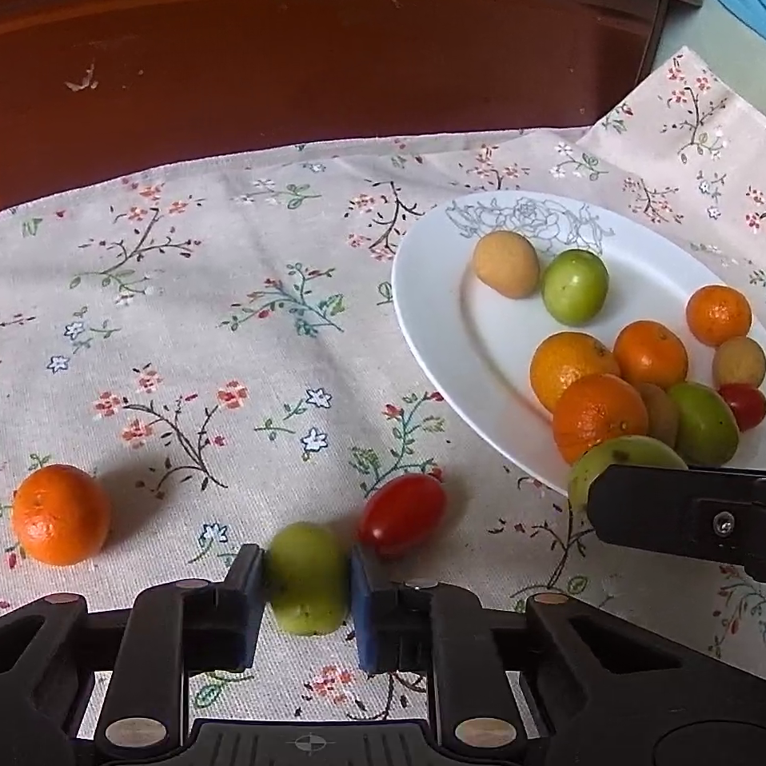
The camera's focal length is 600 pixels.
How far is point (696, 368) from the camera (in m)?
0.236
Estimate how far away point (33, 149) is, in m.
0.248
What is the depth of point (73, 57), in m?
0.220
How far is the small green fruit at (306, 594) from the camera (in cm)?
15.9
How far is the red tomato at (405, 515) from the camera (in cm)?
18.0
